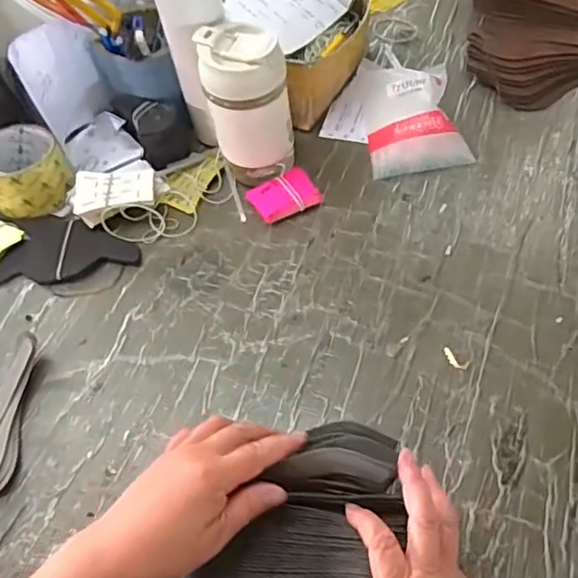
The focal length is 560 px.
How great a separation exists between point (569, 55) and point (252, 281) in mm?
503

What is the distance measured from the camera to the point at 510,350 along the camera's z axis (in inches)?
19.36

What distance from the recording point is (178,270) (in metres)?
0.589

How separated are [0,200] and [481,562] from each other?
577 mm

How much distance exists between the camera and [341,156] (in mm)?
660

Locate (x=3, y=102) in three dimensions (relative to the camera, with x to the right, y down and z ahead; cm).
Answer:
(-30.8, -20.2, 65.4)

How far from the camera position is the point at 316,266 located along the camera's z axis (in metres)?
0.572

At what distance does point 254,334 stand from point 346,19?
0.442 metres

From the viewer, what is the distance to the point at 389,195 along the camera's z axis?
61.3 centimetres

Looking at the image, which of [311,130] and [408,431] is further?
[311,130]

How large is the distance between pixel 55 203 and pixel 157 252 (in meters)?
0.131

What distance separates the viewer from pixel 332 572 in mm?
376

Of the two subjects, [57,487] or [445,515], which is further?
[57,487]

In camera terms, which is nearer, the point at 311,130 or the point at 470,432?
the point at 470,432

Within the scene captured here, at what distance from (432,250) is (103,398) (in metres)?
0.345

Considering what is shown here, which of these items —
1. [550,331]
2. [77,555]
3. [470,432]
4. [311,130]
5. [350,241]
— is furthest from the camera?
[311,130]

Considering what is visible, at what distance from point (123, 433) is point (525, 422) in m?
0.342

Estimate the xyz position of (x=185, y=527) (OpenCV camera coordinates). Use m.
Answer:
(-0.065, 0.153, 0.361)

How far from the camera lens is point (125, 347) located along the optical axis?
54.3 centimetres

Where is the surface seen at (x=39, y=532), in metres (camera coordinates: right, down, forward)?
(-0.192, 0.191, 0.452)

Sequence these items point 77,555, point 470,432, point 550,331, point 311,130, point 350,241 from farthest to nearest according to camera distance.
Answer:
point 311,130 → point 350,241 → point 550,331 → point 470,432 → point 77,555

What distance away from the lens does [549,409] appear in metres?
0.456

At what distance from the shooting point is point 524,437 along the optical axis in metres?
0.445
